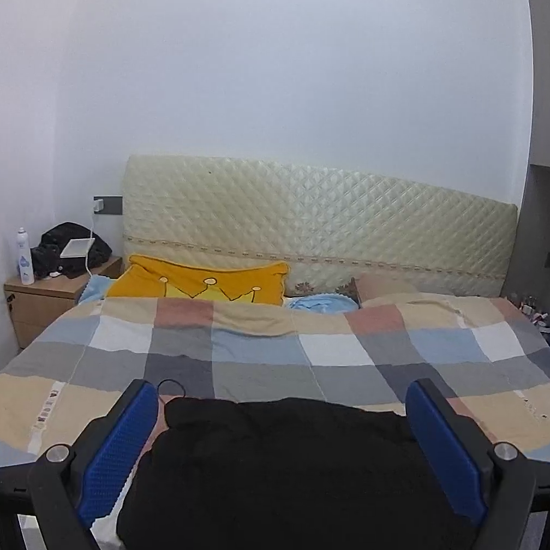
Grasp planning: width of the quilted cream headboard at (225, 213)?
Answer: About 48.2 cm
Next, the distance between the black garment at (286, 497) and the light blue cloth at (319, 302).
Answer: About 93.4 cm
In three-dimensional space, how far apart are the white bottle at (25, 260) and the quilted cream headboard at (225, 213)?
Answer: About 84.8 cm
